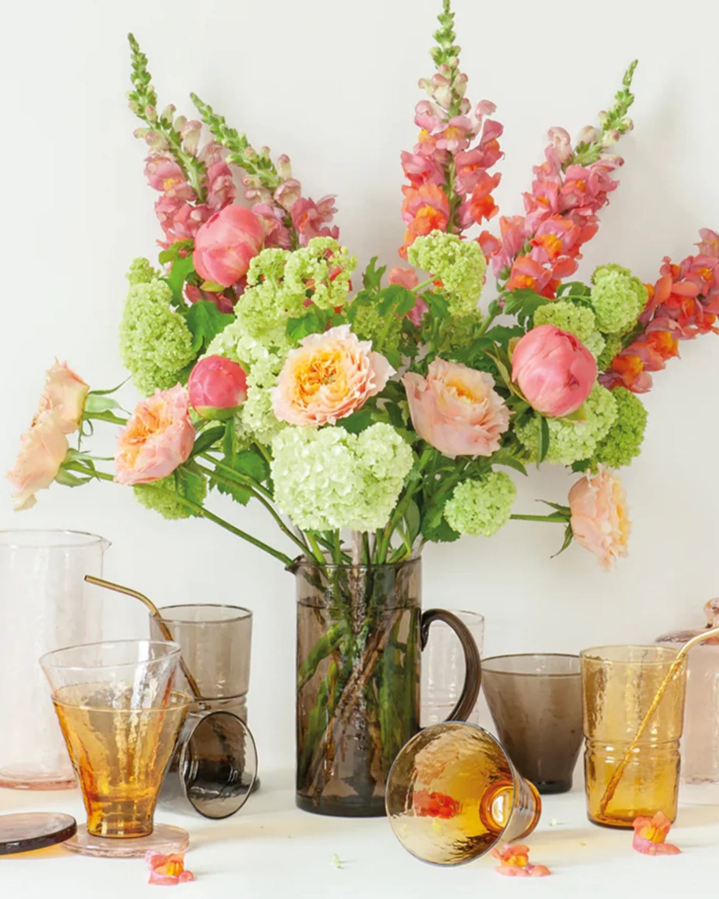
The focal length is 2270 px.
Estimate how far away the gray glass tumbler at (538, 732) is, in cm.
200.4
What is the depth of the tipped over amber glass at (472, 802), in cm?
183.8
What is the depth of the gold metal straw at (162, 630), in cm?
197.7
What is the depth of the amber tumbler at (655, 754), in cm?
189.1
